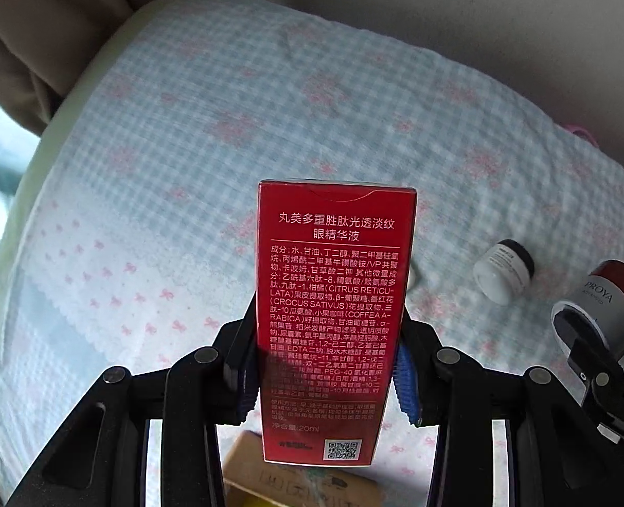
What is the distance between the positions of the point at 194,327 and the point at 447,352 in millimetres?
296

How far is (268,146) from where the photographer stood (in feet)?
1.069

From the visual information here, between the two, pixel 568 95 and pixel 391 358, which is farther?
pixel 568 95

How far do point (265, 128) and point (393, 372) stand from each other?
301 mm

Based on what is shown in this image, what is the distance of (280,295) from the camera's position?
0.285ft

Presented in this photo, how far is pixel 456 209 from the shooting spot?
1.002 feet

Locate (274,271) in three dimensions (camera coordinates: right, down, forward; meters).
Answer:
(-0.010, 0.005, 0.085)

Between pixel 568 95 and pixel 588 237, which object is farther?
pixel 568 95

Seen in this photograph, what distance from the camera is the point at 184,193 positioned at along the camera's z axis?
0.333 meters

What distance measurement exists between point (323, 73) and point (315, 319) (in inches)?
13.06

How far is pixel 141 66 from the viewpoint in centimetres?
34.9

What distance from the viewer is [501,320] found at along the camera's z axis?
0.956 feet

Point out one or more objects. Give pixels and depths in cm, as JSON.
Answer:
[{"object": "tall red carton", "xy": [336, 313], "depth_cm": 8.7}, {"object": "black cap", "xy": [521, 254], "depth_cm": 25.5}]

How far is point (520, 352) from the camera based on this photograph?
0.284 meters

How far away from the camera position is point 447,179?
1.009ft

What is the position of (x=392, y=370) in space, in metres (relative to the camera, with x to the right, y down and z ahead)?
(0.025, 0.038, 0.094)

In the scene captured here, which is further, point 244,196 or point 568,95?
point 568,95

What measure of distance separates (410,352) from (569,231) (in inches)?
13.64
